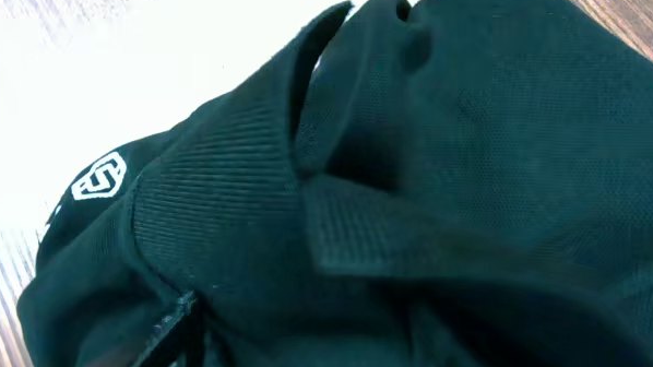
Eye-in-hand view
the spot at pixel (259,245) depth from viewpoint = 7.8 centimetres
viewer distance to the spot at pixel (355,353) = 8.7 centimetres
true distance the spot at pixel (259,245) to the spot at pixel (47,216) = 18.3 centimetres
the spot at pixel (8,158) depth (from camera) = 20.1 centimetres
camera depth of the spot at pixel (47,216) = 19.3 centimetres
which farther the spot at pixel (241,316) or the spot at pixel (265,46) = the spot at pixel (265,46)
the spot at pixel (132,40) distance to camera = 19.4 centimetres
